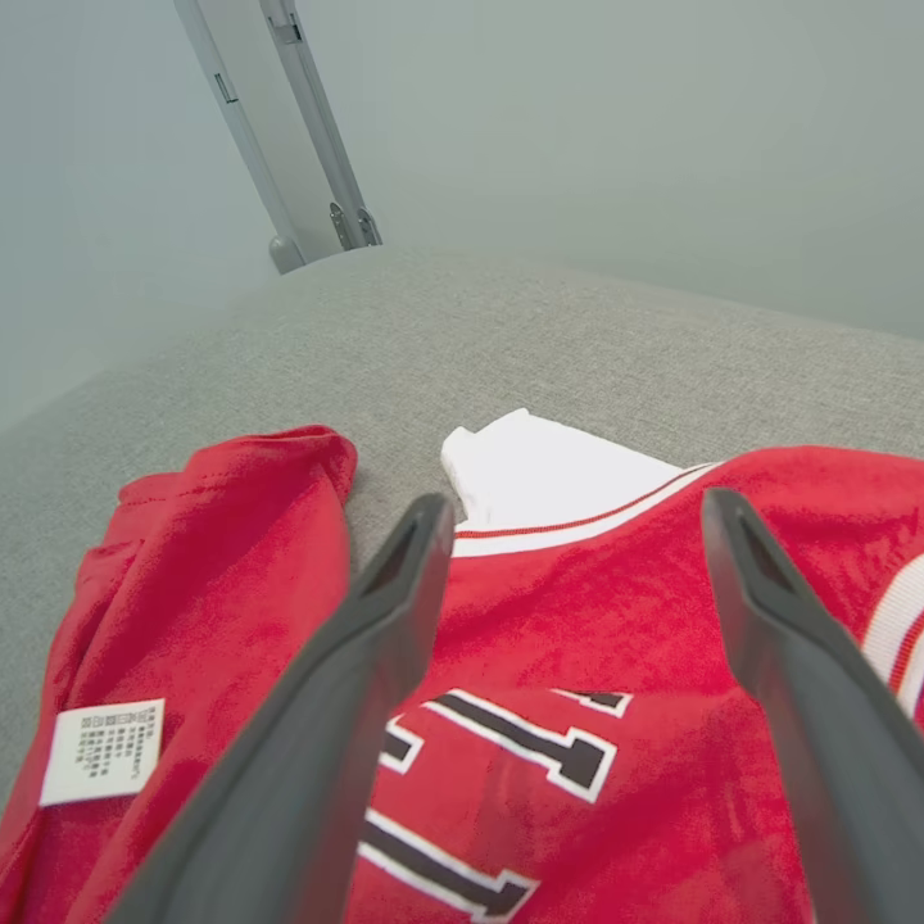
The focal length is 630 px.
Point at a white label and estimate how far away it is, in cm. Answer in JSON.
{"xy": [108, 735], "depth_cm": 18.6}
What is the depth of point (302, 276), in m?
0.518
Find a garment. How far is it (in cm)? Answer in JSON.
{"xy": [581, 791], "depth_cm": 15.0}
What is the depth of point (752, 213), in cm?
60.5
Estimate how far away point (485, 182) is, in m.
0.805
